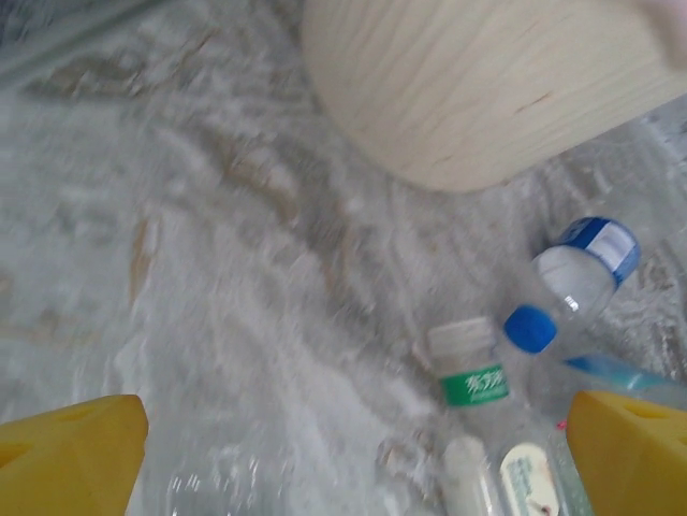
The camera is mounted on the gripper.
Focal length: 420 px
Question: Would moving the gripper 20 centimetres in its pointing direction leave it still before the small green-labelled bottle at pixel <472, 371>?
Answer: no

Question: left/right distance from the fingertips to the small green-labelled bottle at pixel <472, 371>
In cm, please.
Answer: The horizontal offset in the image from the tool tip to the small green-labelled bottle at pixel <472, 371> is 7.0 centimetres right.

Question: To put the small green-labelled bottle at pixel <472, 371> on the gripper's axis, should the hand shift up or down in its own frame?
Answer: In the gripper's frame, the vertical direction toward the small green-labelled bottle at pixel <472, 371> is down.

